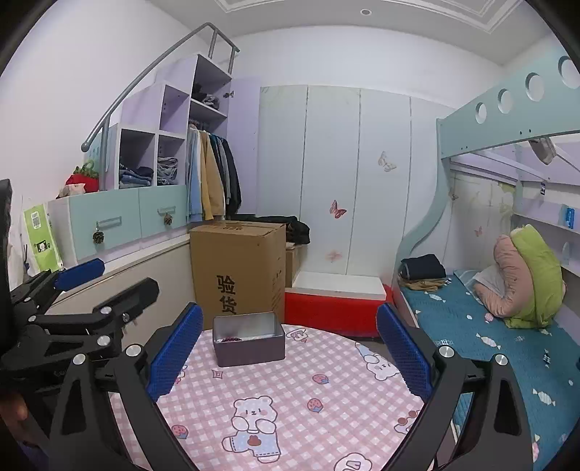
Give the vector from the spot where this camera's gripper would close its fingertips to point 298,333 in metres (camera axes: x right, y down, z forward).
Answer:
(0.017, 0.187, 0.393)

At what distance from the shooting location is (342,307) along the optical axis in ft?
4.555

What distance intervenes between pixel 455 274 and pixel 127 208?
2.246 metres

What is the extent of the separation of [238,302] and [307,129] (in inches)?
50.36

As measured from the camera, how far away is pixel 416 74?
1.209 m

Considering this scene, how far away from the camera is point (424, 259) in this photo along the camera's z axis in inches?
54.81

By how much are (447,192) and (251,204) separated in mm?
1517

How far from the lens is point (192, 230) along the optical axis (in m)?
1.081

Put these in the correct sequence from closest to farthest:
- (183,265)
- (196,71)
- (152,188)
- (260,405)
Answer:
(260,405) < (152,188) < (183,265) < (196,71)

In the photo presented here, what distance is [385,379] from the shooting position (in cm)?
35.5

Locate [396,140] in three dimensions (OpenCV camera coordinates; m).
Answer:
(0.773, -0.751, 1.395)

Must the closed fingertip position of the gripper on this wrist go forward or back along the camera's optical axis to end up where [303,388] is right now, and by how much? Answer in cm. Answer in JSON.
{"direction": "forward", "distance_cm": 22.1}

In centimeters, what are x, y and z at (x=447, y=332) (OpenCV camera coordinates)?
(78.0, 44.9, 85.6)

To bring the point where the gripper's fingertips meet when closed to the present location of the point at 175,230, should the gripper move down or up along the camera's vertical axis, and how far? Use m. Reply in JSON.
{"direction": "up", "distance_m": 0.102}

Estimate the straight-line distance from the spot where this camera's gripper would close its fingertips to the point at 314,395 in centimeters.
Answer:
31.6

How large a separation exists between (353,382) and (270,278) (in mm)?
757

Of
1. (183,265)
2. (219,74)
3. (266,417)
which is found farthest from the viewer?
(219,74)

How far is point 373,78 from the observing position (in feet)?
4.285

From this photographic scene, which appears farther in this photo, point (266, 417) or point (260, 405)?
point (260, 405)

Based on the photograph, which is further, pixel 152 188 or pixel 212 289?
pixel 212 289

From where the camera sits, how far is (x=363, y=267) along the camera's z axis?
1.675 meters

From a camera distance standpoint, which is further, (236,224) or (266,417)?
(236,224)

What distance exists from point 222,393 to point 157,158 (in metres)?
1.072

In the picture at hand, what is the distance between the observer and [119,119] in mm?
904

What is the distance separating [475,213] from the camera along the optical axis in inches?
53.19

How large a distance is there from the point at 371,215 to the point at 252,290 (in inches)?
40.23

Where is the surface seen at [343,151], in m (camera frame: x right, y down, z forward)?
(0.378, -0.658, 1.507)
